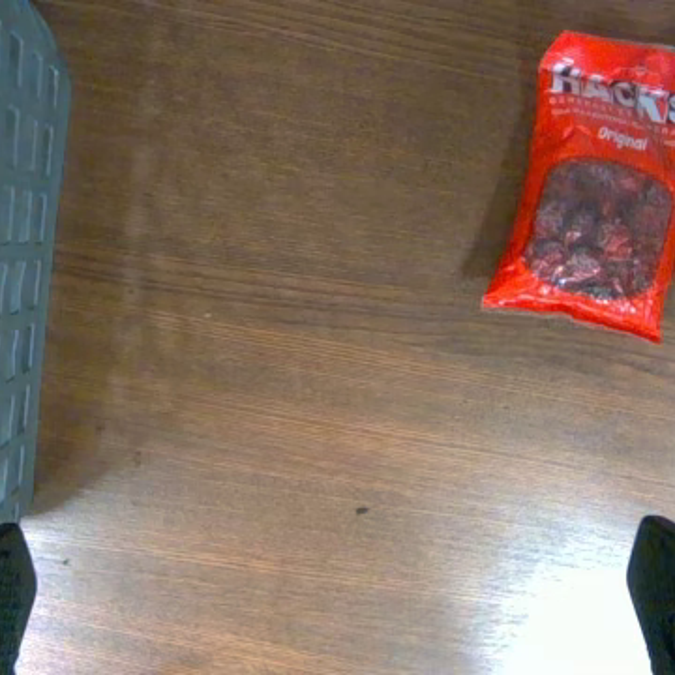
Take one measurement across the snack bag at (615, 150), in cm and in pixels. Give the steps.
True span ≈ 15.9 cm
Endpoints: (575, 317), (641, 46)
Apparent span = √((641 - 575)² + (317 - 46)²) = 279 px
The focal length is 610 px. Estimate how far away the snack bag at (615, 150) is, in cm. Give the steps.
Depth = focal length · true span / apparent span = 610 · 15.9 / 279 = 34.8 cm
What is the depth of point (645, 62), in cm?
34.5
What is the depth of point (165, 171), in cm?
37.9
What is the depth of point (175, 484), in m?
0.406
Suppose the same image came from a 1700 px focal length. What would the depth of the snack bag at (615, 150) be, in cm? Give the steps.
Depth = focal length · true span / apparent span = 1700 · 15.9 / 279 = 96.9 cm
